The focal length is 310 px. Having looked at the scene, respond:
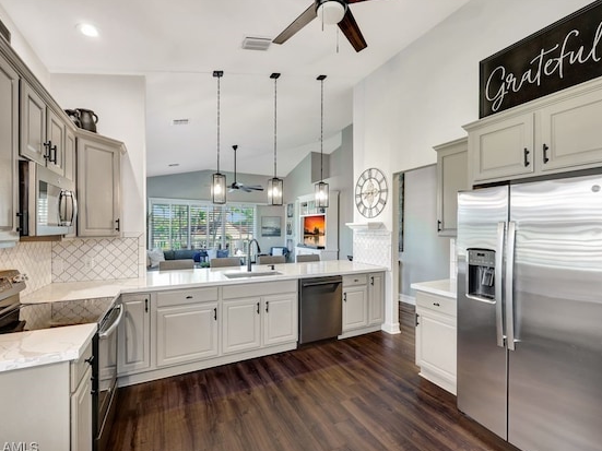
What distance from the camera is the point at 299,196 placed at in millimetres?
9374

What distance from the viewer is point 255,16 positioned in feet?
8.77

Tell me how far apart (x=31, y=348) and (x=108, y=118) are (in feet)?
8.89

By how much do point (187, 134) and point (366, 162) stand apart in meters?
3.27

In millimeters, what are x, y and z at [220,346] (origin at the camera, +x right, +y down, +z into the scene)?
(-809, 1225, 3119)

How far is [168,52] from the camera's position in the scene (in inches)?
121

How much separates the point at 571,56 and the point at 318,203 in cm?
286

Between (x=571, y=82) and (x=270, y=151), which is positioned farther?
(x=270, y=151)

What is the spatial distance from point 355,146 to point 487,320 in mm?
3329

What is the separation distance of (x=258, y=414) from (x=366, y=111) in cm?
401

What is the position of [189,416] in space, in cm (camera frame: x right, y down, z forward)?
(-84, 146, 236)

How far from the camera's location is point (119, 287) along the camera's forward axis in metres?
2.84

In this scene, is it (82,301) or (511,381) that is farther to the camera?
(82,301)

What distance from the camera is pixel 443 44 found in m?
3.21

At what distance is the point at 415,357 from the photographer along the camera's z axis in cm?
307

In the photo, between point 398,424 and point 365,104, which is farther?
point 365,104

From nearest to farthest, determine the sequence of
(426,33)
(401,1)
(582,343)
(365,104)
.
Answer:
(582,343), (401,1), (426,33), (365,104)

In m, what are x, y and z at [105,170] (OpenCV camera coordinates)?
(-1.85, -0.52, 3.00)

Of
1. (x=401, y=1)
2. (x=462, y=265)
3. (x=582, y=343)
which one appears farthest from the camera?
(x=401, y=1)

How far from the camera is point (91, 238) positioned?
3173 millimetres

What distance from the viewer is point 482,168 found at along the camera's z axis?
7.49 ft

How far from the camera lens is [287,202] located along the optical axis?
10.4 m

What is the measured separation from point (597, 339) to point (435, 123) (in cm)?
249
